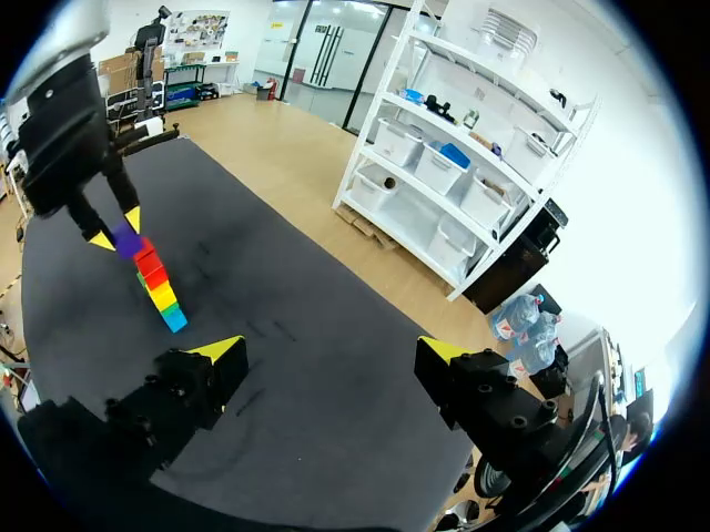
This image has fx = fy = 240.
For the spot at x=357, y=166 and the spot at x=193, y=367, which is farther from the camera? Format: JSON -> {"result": "spot at x=357, y=166"}
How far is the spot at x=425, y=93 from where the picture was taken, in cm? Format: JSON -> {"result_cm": 129}
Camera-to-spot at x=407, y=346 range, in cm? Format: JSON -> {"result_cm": 39}
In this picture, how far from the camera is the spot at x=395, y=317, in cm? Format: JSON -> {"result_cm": 42}
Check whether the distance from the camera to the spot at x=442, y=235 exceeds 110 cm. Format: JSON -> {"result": true}
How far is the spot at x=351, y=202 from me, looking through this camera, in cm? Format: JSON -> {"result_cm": 165}
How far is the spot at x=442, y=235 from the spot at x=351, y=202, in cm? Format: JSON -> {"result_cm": 67}
